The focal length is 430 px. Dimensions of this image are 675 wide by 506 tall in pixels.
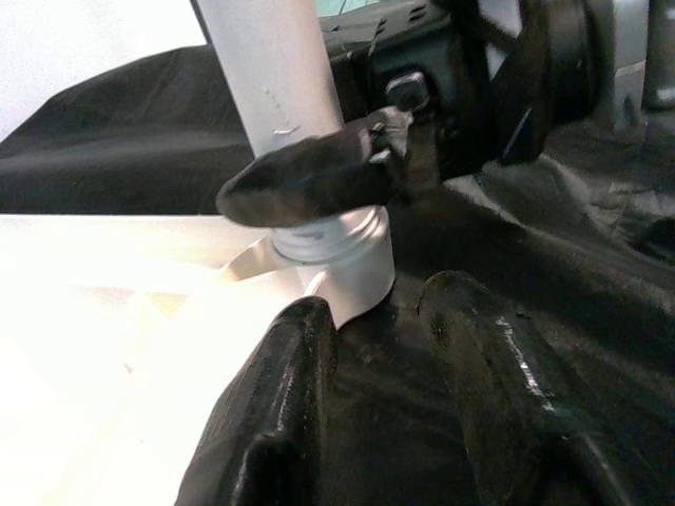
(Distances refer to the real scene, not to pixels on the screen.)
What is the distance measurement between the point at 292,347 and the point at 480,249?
0.484 ft

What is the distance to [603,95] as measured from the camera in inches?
4.81

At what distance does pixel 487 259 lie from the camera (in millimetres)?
194

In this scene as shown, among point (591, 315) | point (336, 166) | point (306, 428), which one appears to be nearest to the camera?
point (306, 428)

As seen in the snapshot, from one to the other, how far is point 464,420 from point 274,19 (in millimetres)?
118

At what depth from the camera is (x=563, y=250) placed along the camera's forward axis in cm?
18.7

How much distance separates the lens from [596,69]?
119mm

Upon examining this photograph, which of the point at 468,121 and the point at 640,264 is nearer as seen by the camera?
the point at 468,121

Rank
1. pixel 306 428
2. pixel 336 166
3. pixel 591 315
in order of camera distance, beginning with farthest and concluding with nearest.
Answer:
1. pixel 591 315
2. pixel 336 166
3. pixel 306 428

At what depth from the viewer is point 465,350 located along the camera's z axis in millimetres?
77

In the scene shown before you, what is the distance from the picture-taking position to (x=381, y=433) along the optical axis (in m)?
0.15

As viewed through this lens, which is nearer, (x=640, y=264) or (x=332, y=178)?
(x=332, y=178)

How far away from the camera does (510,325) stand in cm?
7.1

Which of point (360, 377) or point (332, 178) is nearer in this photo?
point (332, 178)

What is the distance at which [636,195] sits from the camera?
8.11 inches

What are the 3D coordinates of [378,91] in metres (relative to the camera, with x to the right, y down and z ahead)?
(0.011, -0.053, 0.140)

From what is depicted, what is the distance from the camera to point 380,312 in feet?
0.63

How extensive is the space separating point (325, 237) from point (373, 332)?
0.05m

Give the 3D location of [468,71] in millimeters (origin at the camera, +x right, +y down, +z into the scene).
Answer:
(37, -53, 124)

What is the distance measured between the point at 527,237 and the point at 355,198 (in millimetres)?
107

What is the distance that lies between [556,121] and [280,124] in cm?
8.6

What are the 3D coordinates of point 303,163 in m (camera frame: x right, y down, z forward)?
(-0.012, -0.027, 0.128)
